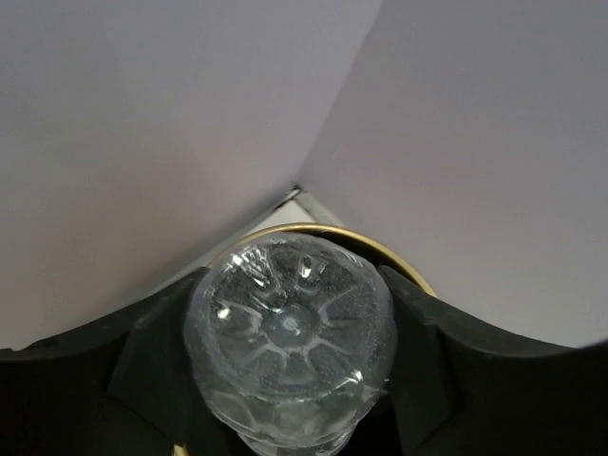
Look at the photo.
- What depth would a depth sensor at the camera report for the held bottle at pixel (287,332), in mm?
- 126 millimeters
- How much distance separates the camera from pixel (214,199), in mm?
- 470 millimeters
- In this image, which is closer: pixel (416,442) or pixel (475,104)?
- Pixel (416,442)
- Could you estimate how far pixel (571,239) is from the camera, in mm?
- 416 millimeters
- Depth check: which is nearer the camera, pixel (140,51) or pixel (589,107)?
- Pixel (140,51)
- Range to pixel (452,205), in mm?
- 491 millimeters
